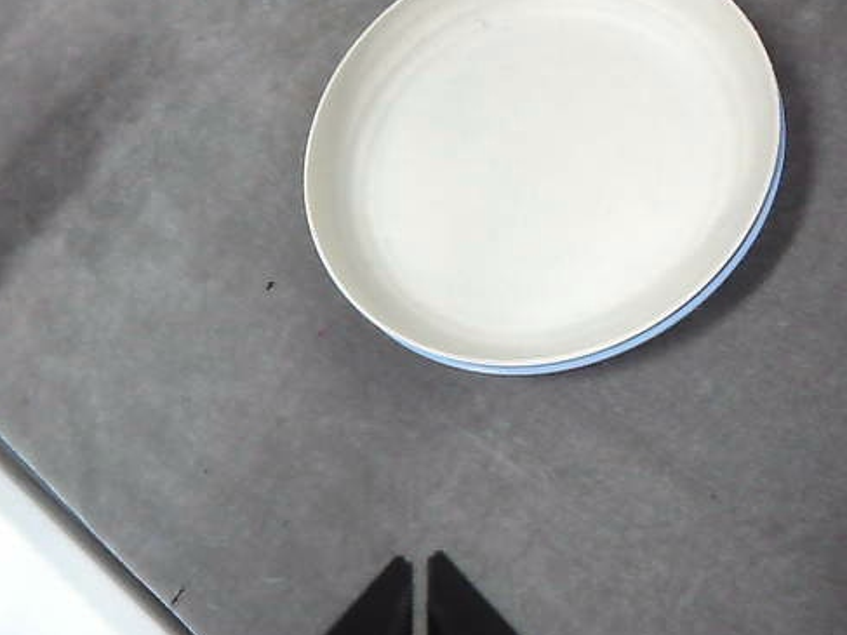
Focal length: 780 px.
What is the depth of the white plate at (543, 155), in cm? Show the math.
True span ≈ 20.2 cm
Edge pixels: (305, 175), (778, 175)
Span in the image = 778 − 305 = 473 px
Distance = focal length × true span ÷ span in the image = 780 × 20.2 ÷ 473 = 33.3 cm
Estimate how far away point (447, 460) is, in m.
0.344
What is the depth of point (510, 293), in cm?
34.7
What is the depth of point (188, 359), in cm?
40.6
